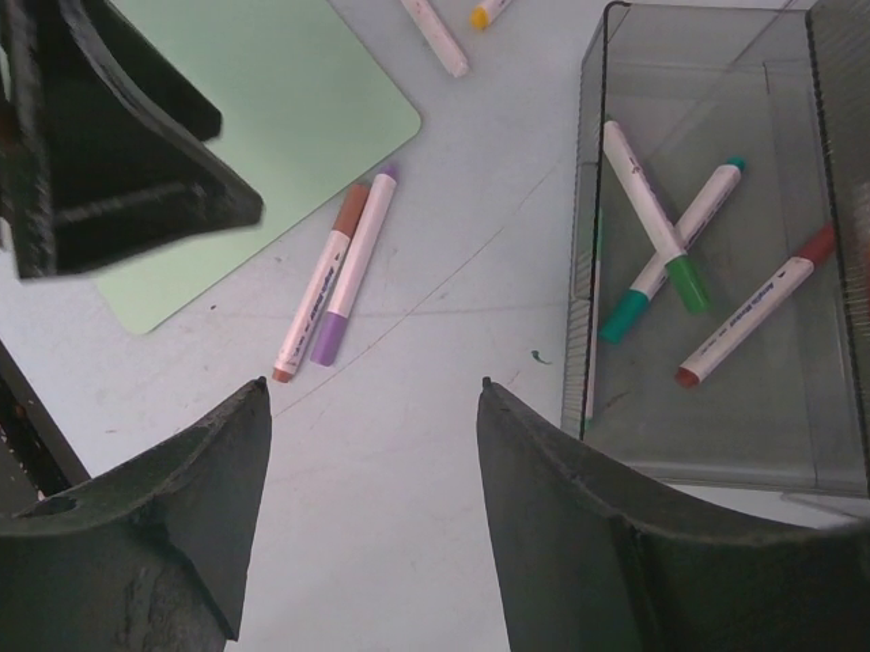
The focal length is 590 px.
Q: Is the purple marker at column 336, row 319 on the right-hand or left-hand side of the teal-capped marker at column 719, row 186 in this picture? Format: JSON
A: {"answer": "left"}
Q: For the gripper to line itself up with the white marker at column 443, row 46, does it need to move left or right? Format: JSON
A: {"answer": "right"}
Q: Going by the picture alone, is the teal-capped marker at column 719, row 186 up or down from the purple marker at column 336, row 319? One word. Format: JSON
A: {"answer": "up"}
